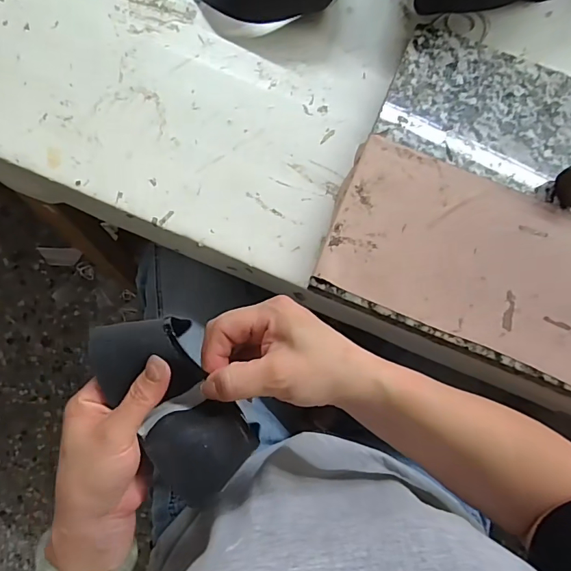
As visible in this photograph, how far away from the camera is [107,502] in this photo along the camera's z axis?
268mm

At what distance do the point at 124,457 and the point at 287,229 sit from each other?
255mm

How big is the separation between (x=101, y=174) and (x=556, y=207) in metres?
0.424

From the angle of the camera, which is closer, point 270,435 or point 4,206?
point 270,435

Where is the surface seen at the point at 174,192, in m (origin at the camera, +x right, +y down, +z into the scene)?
(-0.111, -0.088, 0.439)

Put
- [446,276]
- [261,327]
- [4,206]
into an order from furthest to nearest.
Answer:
[4,206] > [446,276] > [261,327]

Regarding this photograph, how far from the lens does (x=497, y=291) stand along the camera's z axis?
1.366 ft

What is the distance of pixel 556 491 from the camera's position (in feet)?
1.085

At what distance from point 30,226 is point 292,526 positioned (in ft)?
3.667

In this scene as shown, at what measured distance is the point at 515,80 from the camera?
1.501 feet

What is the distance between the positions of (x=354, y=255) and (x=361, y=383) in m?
0.150

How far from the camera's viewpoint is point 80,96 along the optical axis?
1.476 feet

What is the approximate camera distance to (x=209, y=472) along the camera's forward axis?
0.286 m

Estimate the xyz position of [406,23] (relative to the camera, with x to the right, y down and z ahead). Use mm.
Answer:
(117, -261, 489)

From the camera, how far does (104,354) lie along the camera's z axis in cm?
29.7

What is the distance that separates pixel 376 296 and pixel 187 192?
0.676ft

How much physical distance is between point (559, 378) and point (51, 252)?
110.1cm

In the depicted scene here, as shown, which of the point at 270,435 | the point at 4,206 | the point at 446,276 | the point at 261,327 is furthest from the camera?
the point at 4,206

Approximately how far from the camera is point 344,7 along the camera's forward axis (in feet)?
1.605

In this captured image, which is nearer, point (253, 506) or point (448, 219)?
point (253, 506)

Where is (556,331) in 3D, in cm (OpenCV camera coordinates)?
(23.3, 4.3, 41.3)

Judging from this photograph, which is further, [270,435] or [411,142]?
[270,435]

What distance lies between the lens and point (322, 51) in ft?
1.575
